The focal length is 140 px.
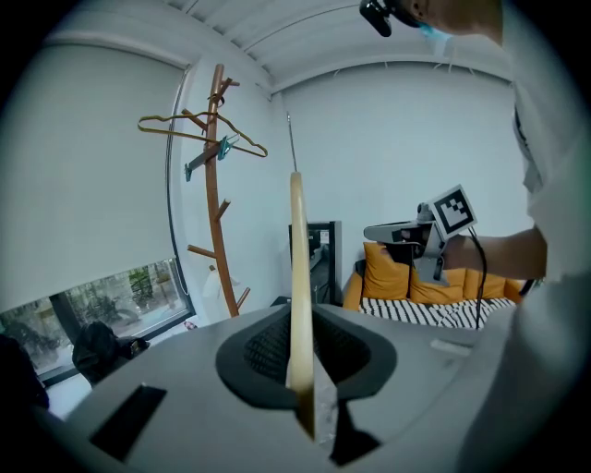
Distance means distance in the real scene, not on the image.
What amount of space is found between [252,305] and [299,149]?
1.697 metres

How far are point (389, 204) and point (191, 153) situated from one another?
1608 millimetres

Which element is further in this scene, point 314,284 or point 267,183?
point 267,183

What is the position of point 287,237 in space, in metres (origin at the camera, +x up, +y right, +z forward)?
(-0.024, -0.121, 1.606)

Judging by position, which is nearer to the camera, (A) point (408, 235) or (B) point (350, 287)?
(A) point (408, 235)

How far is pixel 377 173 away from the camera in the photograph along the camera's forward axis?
1133 mm

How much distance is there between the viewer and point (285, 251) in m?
1.631

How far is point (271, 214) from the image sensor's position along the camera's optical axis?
1.488m

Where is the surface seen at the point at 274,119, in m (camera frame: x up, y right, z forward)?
(1.443, -0.289, 1.419)

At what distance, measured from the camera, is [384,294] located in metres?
1.036

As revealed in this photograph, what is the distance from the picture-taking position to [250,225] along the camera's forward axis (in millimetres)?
1212

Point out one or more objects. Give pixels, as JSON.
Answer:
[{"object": "hanger", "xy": [298, 269]}]

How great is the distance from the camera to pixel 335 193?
133.2 cm

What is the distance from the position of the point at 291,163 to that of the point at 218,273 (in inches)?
55.59

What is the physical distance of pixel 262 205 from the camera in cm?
135.0

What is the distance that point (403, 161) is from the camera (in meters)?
1.005

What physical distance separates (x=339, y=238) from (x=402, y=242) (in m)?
1.020
